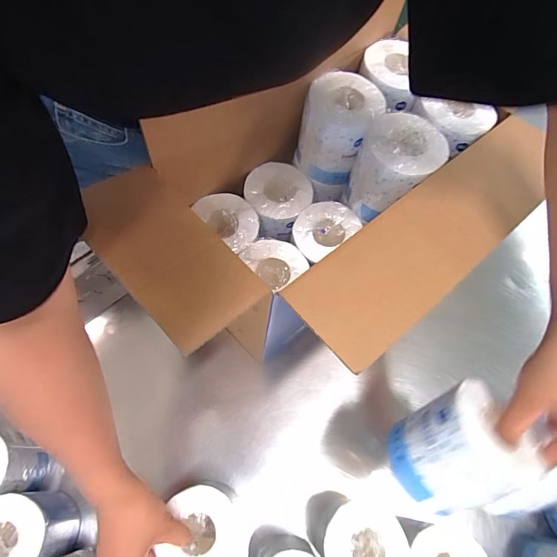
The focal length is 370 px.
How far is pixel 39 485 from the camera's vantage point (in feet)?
1.755

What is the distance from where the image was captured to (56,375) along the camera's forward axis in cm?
29.7

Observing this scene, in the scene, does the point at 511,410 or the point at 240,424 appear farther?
the point at 240,424

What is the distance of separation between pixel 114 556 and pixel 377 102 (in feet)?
1.926

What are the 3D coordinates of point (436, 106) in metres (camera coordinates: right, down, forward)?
(0.196, -0.214, 0.461)

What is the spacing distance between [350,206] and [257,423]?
369 millimetres

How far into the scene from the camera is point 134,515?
1.219 feet

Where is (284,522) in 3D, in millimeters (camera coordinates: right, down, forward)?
(9, 356, 541)

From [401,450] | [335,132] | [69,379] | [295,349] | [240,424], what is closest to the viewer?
[69,379]

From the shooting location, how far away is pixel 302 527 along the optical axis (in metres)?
0.539

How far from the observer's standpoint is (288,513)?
545mm

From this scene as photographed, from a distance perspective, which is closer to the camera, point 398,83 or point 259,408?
point 398,83

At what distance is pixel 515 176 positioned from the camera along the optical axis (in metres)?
0.432

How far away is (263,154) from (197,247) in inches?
9.59

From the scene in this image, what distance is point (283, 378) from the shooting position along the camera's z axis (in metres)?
0.635

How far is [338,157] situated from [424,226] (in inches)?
6.73

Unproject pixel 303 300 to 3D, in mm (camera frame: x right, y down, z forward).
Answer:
(22, 20, 336)

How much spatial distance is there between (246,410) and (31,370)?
381mm

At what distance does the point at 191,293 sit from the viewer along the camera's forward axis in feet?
1.036

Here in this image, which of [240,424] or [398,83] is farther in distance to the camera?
[240,424]

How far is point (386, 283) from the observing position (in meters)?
0.351

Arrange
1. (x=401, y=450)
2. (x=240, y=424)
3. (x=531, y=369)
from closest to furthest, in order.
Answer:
(x=531, y=369)
(x=401, y=450)
(x=240, y=424)

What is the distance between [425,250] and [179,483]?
1.562 ft
